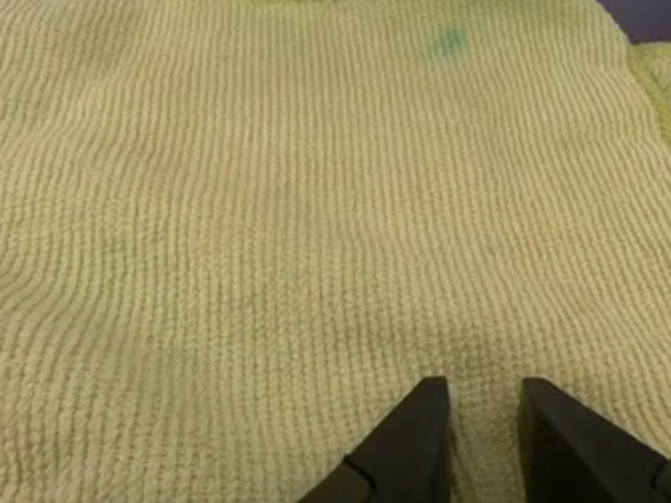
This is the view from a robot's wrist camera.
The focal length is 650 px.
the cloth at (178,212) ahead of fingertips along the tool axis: 31 millimeters.
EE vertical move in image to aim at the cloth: Up.
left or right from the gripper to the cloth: Left.
